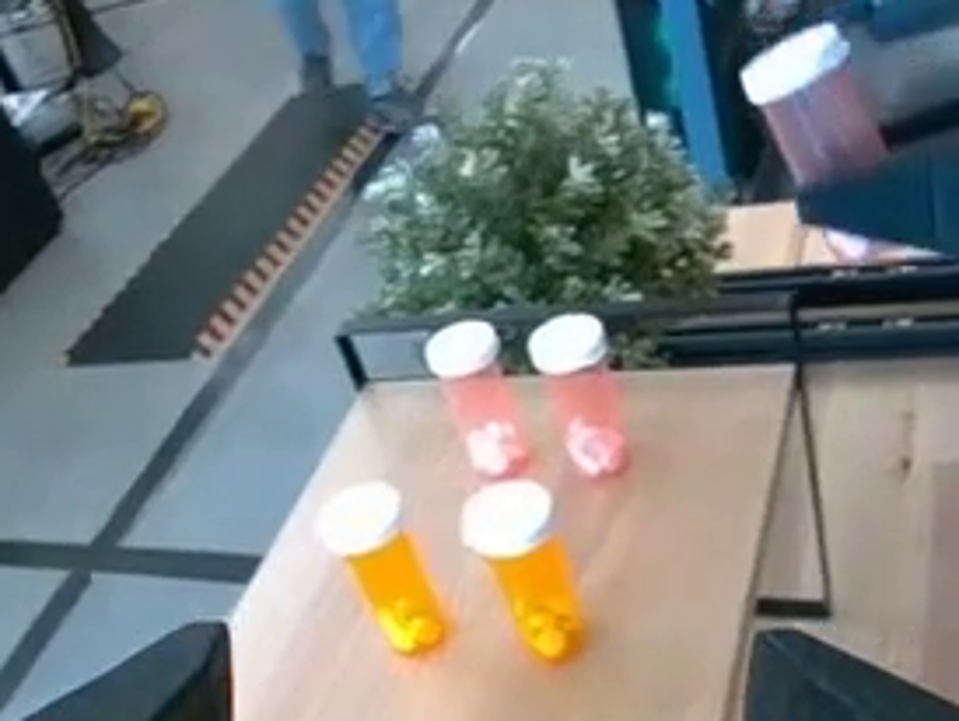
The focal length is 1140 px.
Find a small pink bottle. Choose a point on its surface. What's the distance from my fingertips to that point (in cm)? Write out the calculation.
Where the fingertips would meet: pixel (514, 683), depth ≈ 11.0 cm
Small pink bottle: pixel (568, 351), depth ≈ 40.7 cm
Ahead = object depth − fingertip depth = 40.7 − 11.0 = 29.7 cm
Right of the fingertips ≈ 4.7 cm
Down from the fingertips ≈ -6.7 cm
Straight-line distance = √(ahead² + right² + down²) = √(29.7² + 4.7² + (-6.7)²) = 30.8 cm
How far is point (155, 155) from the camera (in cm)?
372.2
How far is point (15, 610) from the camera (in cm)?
218.5
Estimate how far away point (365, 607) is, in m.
0.42
